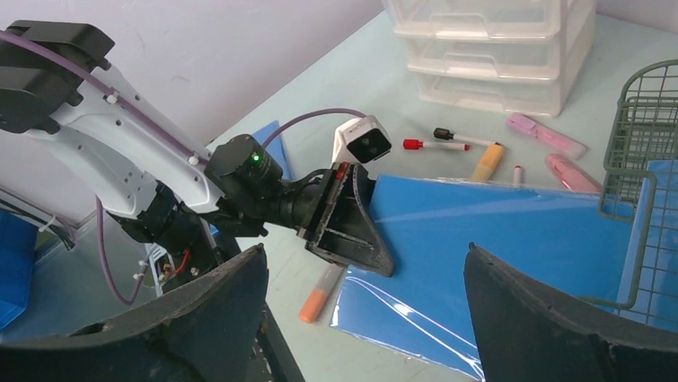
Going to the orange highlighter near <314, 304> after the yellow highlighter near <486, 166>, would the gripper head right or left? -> Left.
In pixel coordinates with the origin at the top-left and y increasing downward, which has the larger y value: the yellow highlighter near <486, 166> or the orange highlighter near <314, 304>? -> The orange highlighter.
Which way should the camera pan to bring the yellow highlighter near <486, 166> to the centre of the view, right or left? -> Right.
